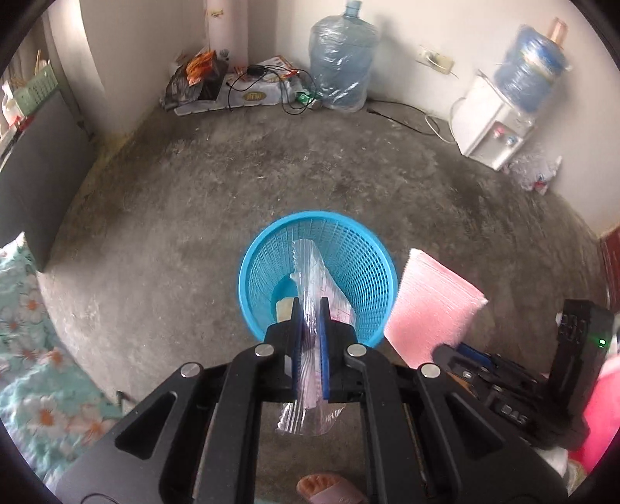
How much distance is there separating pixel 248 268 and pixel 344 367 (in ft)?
1.00

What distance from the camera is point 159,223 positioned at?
595mm

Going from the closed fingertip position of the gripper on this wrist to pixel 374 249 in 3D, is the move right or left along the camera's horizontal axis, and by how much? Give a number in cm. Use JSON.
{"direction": "right", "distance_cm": 10.6}

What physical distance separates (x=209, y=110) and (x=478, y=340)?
1289 millimetres

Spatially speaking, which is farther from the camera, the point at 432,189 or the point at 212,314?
the point at 432,189

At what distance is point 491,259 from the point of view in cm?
67.8

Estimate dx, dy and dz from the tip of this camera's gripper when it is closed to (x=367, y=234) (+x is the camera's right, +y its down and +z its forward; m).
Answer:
(0.094, -0.055, 0.262)

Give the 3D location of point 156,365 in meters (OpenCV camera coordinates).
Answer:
(-0.390, 0.298, 0.448)

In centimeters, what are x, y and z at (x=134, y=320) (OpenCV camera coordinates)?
(-47.2, 19.8, 48.1)

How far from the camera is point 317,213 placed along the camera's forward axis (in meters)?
0.41

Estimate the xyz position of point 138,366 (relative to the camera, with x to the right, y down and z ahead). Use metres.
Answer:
(-0.449, 0.311, 0.437)

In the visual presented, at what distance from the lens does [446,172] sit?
2.658 ft

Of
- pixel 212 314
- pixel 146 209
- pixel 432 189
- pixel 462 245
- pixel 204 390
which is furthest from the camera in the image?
pixel 432 189

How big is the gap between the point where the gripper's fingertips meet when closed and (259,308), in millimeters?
270

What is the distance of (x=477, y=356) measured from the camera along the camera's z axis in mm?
165

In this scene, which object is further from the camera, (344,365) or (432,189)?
(432,189)

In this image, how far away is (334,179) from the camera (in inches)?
28.05

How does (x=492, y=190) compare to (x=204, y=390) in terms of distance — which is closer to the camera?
(x=204, y=390)

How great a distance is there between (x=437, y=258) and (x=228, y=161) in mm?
722

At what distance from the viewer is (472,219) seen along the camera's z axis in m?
0.73

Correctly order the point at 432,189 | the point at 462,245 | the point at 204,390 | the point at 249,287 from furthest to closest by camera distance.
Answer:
the point at 432,189
the point at 462,245
the point at 249,287
the point at 204,390

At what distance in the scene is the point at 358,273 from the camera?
466mm

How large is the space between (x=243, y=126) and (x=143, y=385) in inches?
35.15

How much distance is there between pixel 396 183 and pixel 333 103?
43.4 cm

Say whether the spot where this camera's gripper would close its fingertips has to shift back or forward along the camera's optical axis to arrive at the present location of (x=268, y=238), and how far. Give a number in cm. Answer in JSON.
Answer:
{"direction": "forward", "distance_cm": 25.6}

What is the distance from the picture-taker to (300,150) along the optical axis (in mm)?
749

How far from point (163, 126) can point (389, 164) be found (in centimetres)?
91.9
